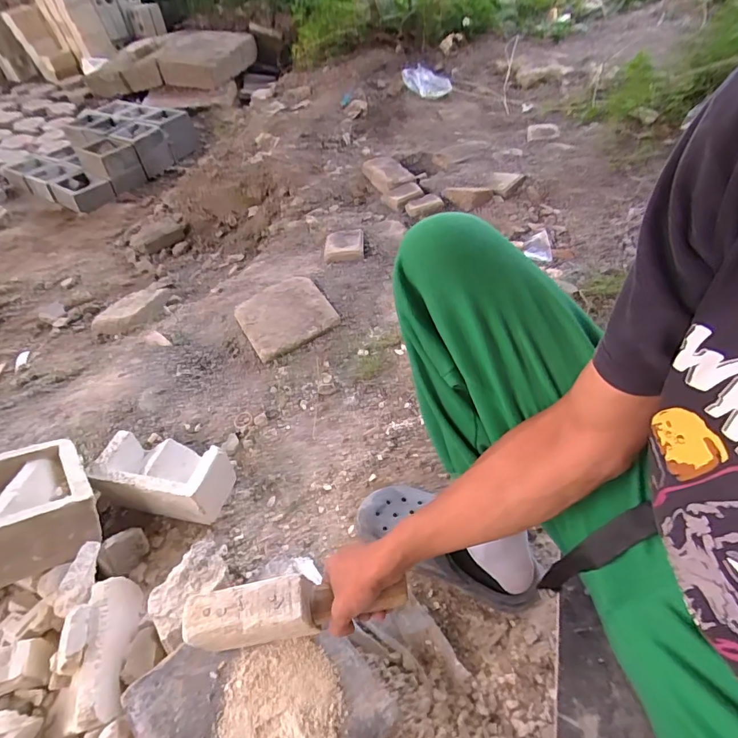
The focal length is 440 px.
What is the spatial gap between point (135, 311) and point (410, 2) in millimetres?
2005

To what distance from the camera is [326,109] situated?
1.760m

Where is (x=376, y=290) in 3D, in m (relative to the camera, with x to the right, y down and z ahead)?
(0.019, -0.190, 1.053)

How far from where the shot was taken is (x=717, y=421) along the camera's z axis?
260 millimetres

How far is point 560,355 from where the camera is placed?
419 mm

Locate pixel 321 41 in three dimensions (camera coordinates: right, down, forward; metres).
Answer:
(-0.217, -1.505, 2.009)

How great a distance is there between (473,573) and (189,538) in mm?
467

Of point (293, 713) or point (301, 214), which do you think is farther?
point (301, 214)

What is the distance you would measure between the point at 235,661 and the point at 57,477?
1.377ft

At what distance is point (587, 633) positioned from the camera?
48.0 cm

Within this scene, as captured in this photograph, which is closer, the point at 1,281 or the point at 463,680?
the point at 463,680

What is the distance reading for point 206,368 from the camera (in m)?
0.994

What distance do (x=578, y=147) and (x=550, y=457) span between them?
1.336 metres

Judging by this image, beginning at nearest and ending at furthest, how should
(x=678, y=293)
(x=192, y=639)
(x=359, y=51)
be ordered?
(x=678, y=293) < (x=192, y=639) < (x=359, y=51)

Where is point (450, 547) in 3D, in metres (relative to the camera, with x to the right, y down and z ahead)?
(0.083, 0.183, 0.446)

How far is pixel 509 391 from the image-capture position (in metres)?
0.433

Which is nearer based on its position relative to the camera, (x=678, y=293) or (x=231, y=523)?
(x=678, y=293)

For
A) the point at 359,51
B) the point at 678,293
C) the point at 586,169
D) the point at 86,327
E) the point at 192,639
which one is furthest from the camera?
the point at 359,51

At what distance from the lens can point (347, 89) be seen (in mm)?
1826

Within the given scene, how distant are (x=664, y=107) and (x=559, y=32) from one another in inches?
40.68

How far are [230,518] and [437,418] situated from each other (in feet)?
1.438

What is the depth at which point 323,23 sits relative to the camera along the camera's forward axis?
2.011 meters

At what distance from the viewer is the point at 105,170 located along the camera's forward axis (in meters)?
1.970
